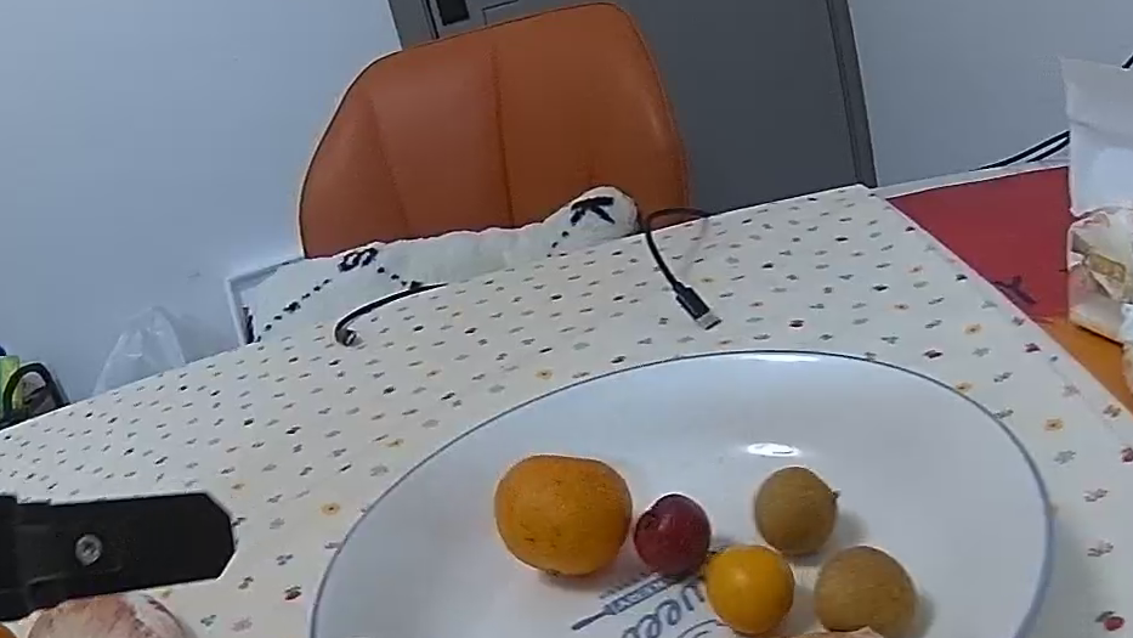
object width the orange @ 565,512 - 0.042 meters
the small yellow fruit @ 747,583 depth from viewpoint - 0.237 meters
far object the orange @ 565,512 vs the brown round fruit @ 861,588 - the orange
